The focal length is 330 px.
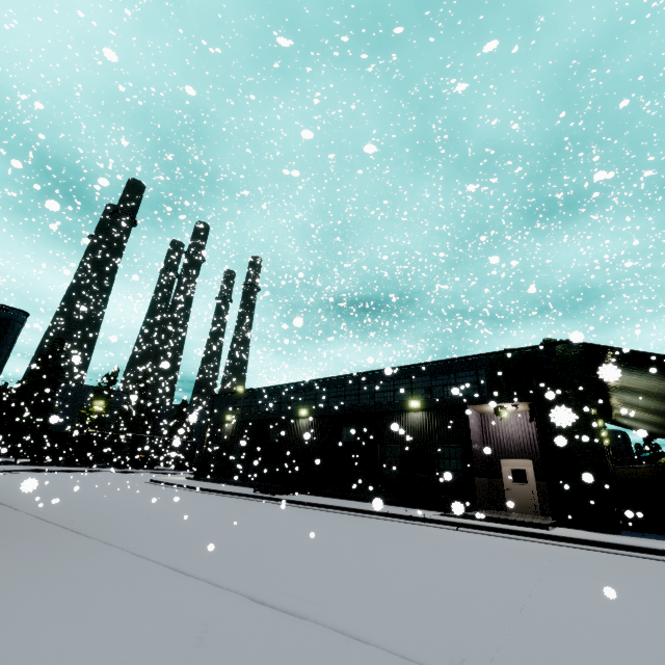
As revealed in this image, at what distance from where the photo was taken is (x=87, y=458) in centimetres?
4916

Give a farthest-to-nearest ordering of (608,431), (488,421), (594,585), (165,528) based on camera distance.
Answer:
(608,431) → (488,421) → (165,528) → (594,585)

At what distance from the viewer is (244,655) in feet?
9.02

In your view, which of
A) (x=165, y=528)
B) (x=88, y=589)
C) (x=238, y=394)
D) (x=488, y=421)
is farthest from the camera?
(x=238, y=394)

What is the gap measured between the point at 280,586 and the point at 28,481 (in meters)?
3.89

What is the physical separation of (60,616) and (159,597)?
3.01ft

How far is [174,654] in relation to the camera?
106 inches

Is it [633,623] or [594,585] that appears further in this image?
[594,585]

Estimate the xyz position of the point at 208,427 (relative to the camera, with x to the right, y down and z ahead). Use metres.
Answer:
(-11.96, 9.16, 32.03)

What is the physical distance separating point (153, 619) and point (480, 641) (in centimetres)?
362

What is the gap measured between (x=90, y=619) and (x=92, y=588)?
1005 mm

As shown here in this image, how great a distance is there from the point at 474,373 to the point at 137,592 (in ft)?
57.4

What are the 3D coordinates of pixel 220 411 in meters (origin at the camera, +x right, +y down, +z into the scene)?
(-10.70, 7.61, 31.84)

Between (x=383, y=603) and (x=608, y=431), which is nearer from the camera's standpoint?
(x=383, y=603)

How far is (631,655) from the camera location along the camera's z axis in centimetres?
382

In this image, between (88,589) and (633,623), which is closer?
(88,589)

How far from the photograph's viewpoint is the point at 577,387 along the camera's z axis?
48.2 feet

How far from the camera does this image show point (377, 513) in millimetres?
14953

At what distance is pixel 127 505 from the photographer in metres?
13.3

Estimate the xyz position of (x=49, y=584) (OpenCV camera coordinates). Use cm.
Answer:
(-336, 299, 395)

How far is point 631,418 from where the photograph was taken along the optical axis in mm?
26016

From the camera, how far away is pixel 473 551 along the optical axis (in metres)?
9.09

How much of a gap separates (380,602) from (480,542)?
23.9ft
